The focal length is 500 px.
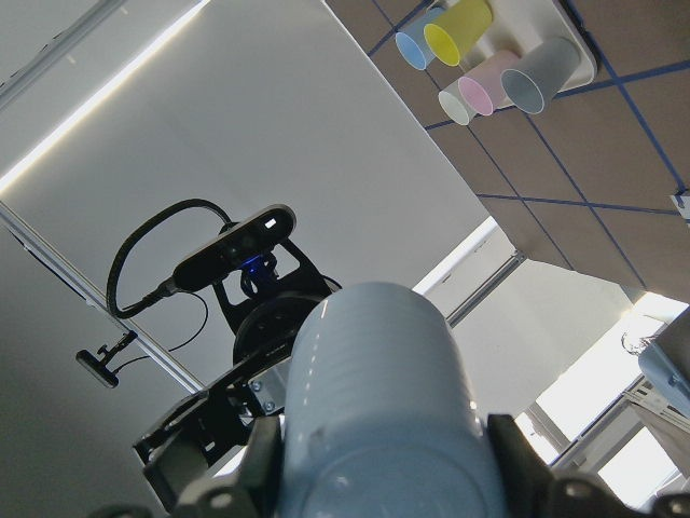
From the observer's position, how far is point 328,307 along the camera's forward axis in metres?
0.19

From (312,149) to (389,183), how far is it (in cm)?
41.3

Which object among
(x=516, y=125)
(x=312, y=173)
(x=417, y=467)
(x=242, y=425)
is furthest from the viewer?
(x=312, y=173)

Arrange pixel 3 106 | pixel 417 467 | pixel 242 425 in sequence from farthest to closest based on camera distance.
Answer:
pixel 3 106, pixel 242 425, pixel 417 467

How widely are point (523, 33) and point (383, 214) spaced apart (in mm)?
1740

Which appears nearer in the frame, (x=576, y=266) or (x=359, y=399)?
(x=359, y=399)

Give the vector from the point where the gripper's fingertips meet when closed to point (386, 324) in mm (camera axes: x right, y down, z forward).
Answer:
(1, -36, 9)

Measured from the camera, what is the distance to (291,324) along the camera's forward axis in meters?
0.29

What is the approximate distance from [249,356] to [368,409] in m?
0.15

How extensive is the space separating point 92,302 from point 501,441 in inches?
51.16

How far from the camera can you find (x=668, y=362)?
1.961ft

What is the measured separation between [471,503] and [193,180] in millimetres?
2293

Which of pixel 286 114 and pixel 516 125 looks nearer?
pixel 516 125

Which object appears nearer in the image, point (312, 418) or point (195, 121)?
point (312, 418)

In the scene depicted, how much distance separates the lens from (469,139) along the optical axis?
116.7cm

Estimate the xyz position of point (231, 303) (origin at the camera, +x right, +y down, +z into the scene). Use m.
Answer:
(-0.076, 0.029, 0.327)

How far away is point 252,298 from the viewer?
30.5 cm

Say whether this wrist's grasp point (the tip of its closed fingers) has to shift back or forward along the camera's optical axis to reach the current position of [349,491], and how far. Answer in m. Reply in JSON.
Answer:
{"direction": "back", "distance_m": 0.036}

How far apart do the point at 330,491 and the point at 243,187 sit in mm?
2274

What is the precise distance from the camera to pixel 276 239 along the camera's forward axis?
1.055 feet

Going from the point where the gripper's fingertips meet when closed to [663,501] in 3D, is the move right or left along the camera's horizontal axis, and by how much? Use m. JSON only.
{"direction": "right", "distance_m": 0.052}

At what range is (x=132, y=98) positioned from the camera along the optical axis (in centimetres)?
215.5

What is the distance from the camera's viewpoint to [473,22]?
0.74m

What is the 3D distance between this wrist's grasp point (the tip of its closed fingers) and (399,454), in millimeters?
38

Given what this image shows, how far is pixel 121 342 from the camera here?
1.27 m

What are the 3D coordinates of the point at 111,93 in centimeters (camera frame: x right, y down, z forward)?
(-100.7, -70.8, 213.9)

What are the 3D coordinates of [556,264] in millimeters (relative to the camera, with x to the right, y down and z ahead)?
(548, 15, 1312)
